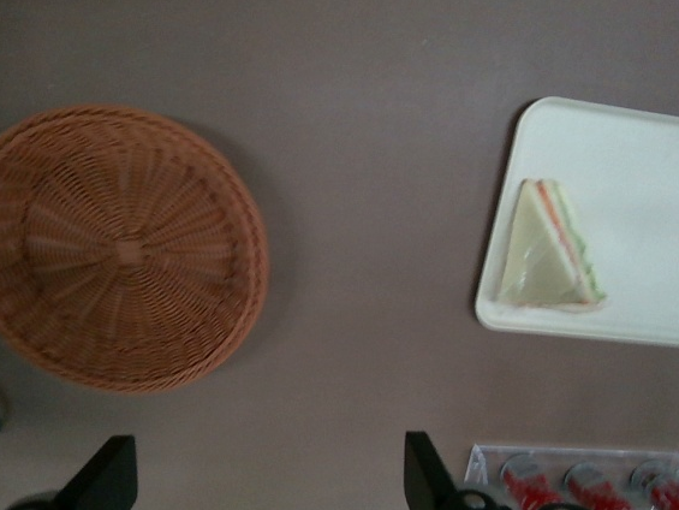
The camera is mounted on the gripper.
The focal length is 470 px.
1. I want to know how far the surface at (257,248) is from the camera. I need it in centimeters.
47.0 centimeters.
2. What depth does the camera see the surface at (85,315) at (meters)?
0.498 meters.
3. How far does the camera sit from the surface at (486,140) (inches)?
19.9 inches.
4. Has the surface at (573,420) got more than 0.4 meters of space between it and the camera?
Yep.
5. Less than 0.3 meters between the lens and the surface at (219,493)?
Nope.
